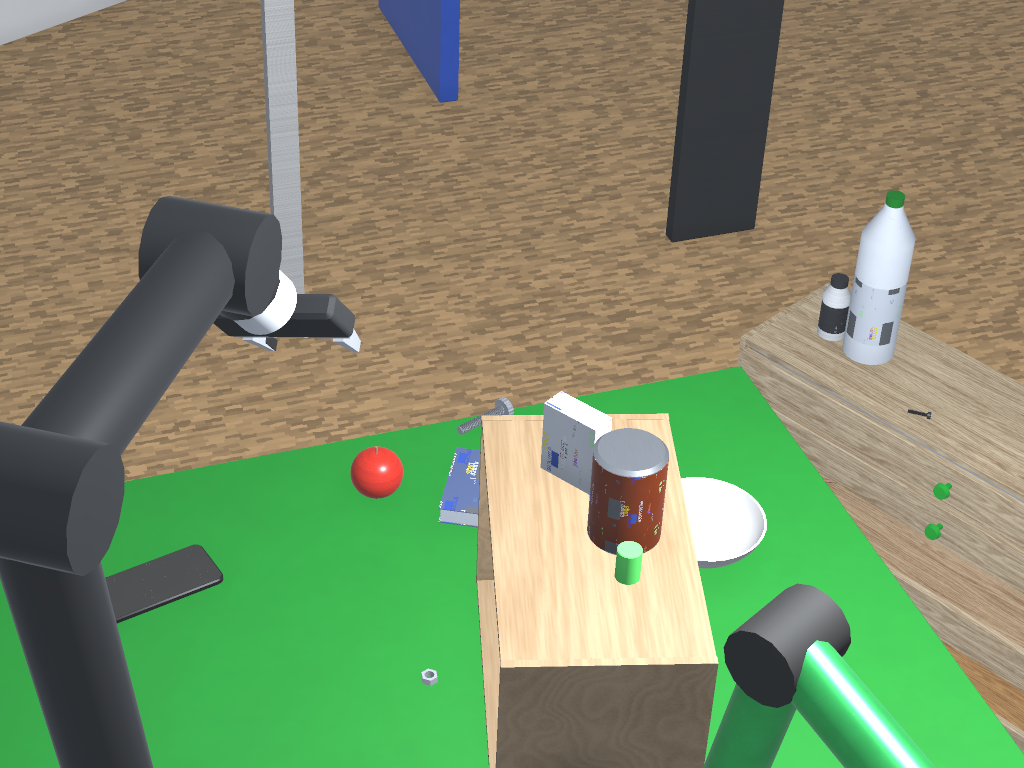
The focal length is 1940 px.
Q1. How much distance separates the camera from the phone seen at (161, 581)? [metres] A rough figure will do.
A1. Approximately 2.2m.

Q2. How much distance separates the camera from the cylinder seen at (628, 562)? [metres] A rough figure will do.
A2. Approximately 1.9m.

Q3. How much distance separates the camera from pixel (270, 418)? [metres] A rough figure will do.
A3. Approximately 3.8m.

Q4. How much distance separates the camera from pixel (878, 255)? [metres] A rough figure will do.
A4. Approximately 3.2m.

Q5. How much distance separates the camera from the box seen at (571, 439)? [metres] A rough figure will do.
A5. Approximately 2.0m.

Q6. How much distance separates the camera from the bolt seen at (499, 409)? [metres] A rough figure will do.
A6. Approximately 2.5m.

